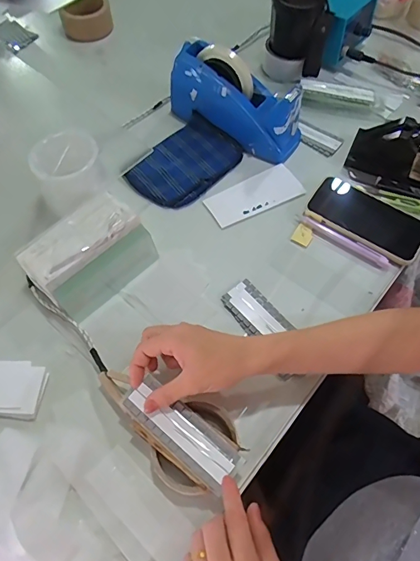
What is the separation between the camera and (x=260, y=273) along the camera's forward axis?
561 mm

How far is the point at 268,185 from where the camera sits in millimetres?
630

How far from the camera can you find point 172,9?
34.74 inches

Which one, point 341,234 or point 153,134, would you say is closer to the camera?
point 341,234

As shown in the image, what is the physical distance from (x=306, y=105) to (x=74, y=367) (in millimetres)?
549

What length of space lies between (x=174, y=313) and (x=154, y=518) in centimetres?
22.7

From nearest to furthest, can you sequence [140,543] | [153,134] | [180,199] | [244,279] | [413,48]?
[140,543] < [244,279] < [180,199] < [153,134] < [413,48]

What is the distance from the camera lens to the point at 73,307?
0.512m

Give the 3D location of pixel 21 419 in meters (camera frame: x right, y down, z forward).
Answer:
(-0.204, 0.150, 0.457)

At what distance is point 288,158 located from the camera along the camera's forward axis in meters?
0.669

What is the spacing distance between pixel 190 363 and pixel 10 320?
0.249 meters

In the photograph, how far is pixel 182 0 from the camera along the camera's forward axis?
86.7 cm

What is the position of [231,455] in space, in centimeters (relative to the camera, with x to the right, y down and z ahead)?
(2.1, 17.3, 41.5)

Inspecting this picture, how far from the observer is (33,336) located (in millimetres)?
509

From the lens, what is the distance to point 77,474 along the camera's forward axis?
16.85 inches

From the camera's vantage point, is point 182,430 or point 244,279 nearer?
point 182,430

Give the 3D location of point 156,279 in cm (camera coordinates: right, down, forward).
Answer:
(-7.1, -0.2, 55.6)

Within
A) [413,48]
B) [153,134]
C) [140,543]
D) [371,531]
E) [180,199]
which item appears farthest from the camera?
[413,48]

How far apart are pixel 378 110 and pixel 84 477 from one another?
70.5 centimetres

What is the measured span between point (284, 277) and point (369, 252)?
12.3 cm

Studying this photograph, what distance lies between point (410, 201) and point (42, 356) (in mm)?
551

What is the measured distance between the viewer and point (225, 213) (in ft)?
1.991

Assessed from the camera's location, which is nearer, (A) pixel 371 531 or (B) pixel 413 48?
(A) pixel 371 531
